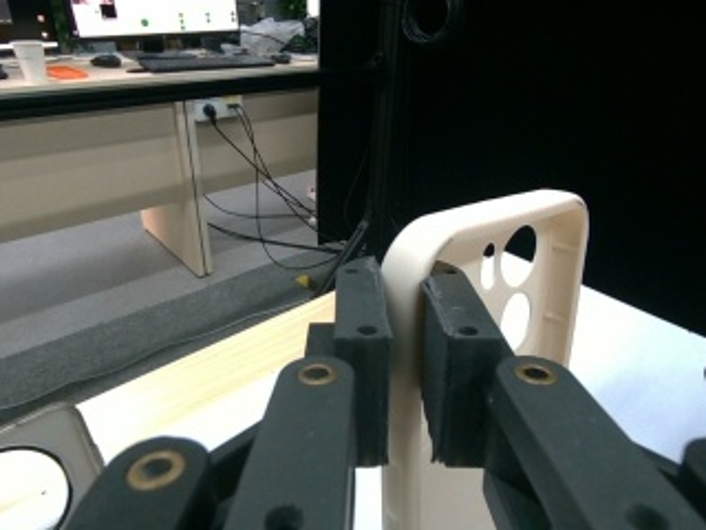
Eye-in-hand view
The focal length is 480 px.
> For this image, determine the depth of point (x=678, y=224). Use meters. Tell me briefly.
Depth: 1.00 m.
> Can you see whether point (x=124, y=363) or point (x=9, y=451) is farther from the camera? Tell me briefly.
Point (x=124, y=363), by depth.
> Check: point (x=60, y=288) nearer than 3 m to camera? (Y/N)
Y
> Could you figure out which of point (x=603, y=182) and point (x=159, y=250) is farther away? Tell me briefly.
Probably point (x=159, y=250).
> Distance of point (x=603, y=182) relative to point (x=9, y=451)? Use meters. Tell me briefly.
That's roughly 1.18 m.
